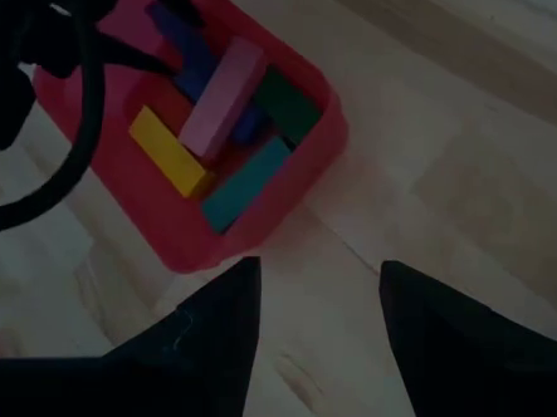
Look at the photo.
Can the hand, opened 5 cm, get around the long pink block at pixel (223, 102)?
yep
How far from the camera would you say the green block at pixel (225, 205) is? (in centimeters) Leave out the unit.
26.0
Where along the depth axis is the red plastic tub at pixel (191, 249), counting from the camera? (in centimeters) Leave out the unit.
24.9
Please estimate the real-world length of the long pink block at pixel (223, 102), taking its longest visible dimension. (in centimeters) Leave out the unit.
7.4
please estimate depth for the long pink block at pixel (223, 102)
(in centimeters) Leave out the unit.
24.8
